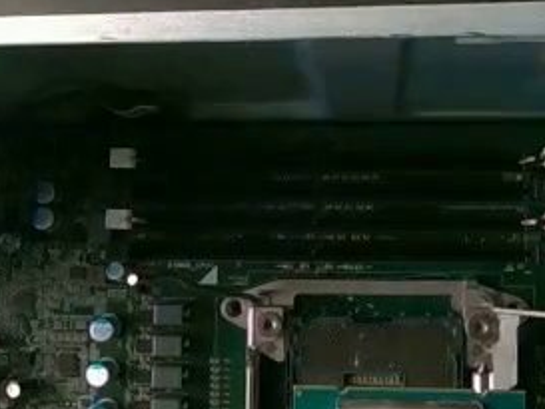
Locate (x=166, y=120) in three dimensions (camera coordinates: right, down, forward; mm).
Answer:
(-37, -30, 279)

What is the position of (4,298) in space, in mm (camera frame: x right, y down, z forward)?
(-94, 33, 287)

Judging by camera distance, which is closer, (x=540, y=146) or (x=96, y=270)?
(x=540, y=146)

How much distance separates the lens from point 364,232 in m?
0.27

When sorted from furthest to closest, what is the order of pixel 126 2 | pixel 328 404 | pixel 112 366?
pixel 112 366 > pixel 328 404 > pixel 126 2

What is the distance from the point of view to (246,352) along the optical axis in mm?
271

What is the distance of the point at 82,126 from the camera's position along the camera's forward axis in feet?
0.93

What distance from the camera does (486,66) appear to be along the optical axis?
0.640 feet

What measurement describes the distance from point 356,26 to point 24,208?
0.19 metres

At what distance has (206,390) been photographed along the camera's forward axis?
275 millimetres

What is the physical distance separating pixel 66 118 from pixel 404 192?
0.12 metres

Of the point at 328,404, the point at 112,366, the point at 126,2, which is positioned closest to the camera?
the point at 126,2

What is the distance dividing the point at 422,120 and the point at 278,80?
6.3 cm

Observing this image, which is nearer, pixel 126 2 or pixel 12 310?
pixel 126 2

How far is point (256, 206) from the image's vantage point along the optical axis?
275mm

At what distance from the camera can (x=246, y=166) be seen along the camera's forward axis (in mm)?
277

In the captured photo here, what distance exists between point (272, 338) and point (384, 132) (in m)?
0.08

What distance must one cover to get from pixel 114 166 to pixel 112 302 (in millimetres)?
49

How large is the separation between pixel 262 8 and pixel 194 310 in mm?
166

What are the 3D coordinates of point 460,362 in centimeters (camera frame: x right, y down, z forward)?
(6.1, 5.1, 26.1)

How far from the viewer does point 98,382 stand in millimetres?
273

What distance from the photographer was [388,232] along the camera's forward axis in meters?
0.27
